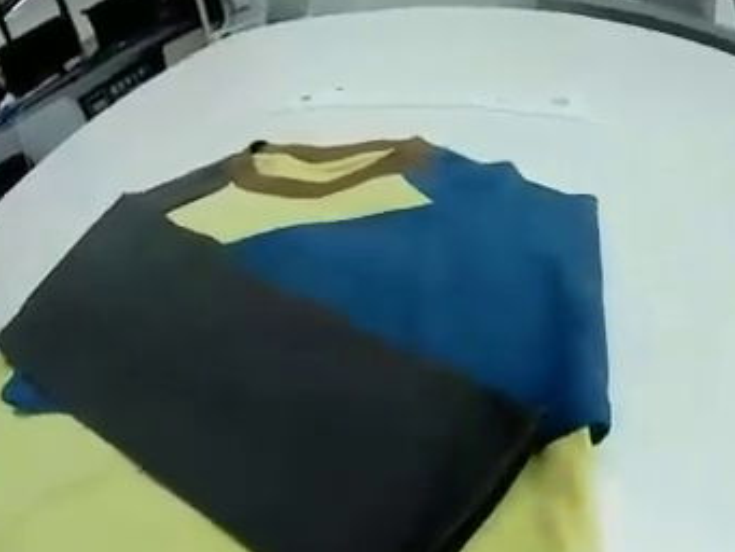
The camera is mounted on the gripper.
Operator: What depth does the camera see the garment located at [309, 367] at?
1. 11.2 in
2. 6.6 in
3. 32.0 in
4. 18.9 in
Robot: 2
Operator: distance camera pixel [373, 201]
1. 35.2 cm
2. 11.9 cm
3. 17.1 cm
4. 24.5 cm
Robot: 4
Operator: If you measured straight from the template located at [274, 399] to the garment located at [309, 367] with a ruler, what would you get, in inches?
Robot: 0.7 in
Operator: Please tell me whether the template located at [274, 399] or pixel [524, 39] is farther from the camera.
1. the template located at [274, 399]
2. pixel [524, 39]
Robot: 2
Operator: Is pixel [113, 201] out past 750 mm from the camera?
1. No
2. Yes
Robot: 1
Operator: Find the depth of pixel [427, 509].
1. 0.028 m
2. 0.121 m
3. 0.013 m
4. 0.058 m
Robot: 2
